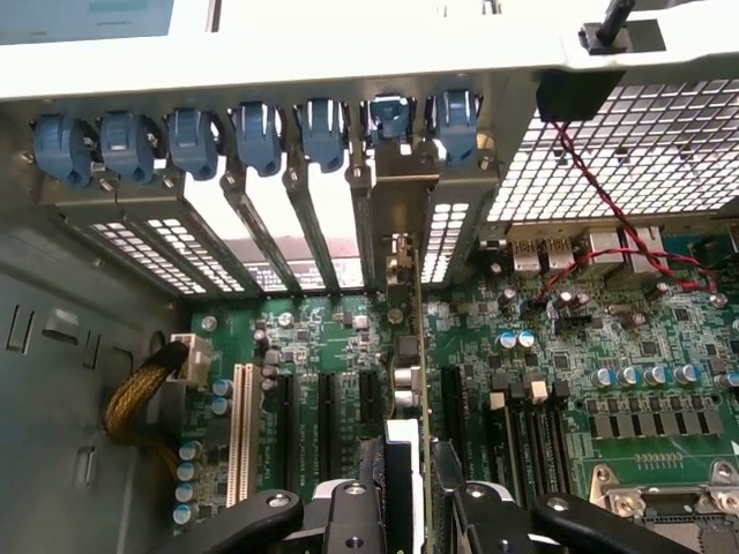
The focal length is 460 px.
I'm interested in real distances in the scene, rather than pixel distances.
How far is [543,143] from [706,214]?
118 mm

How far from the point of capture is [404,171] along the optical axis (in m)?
0.14

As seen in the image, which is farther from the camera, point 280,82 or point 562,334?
point 562,334

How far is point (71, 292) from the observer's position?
0.16 metres

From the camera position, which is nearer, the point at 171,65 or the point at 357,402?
the point at 171,65

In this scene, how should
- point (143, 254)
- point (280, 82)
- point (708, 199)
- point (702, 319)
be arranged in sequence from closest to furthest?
point (280, 82) < point (143, 254) < point (708, 199) < point (702, 319)

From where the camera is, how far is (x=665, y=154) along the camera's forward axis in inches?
6.69

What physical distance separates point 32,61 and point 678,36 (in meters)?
0.16

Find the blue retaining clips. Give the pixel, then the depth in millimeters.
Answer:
[389,115], 140 millimeters

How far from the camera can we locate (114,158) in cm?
13.6

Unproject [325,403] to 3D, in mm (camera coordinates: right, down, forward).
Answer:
(-22, 60, 224)

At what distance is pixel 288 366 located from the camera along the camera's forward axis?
235 mm

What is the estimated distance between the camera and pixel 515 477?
208 mm

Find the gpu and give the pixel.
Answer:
(416,381)

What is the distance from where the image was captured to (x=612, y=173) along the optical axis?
18.1 cm

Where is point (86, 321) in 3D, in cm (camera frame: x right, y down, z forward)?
(-10.7, 1.5, 17.1)

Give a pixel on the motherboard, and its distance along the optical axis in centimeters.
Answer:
(648, 346), 23.0 centimeters

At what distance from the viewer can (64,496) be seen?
15.5 centimetres

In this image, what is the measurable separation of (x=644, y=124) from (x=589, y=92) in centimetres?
5.1

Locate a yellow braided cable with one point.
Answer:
[133, 399]

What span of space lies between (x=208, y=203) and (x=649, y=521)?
0.23m
